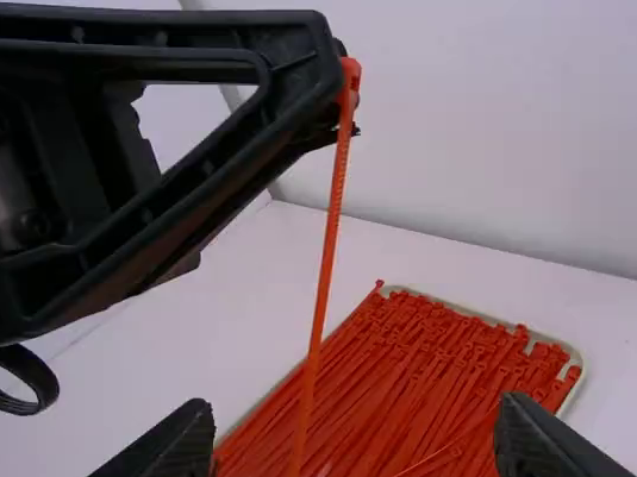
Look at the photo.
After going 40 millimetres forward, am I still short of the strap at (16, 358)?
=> no
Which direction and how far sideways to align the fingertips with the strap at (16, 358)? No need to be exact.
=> Probably 9 centimetres to the left.
